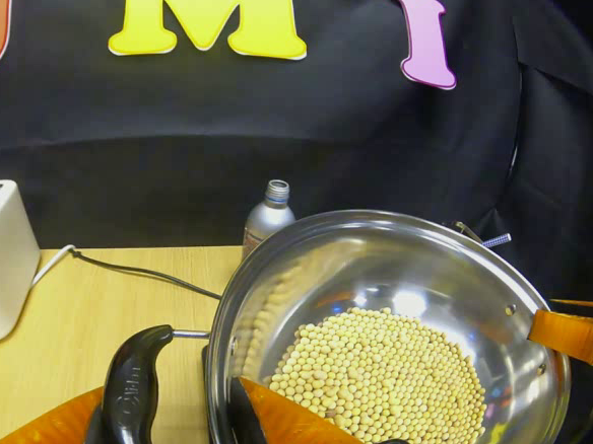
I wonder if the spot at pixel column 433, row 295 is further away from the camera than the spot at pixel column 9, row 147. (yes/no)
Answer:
No.
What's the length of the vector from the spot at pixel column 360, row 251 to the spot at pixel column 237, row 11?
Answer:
0.506 m.
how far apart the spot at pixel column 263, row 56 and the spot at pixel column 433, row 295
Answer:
0.503 m.
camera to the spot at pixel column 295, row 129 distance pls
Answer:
0.607 m.
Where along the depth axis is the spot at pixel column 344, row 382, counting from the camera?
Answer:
0.210 m.
